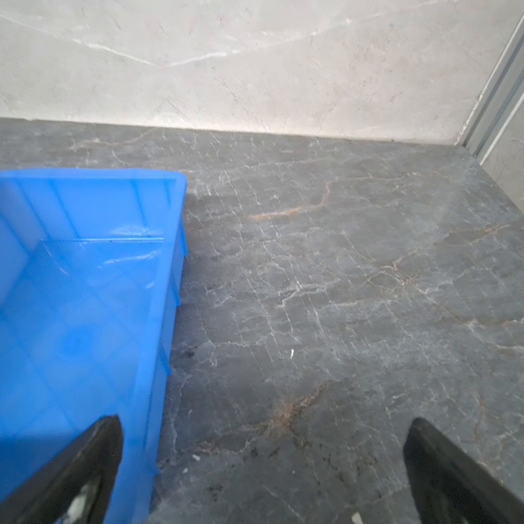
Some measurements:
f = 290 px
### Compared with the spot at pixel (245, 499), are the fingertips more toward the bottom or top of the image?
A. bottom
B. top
B

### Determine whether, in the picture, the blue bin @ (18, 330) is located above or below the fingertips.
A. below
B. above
B

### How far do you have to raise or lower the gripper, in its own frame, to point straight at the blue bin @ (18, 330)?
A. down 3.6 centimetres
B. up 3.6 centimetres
A

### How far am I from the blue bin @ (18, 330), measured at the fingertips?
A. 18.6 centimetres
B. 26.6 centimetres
A

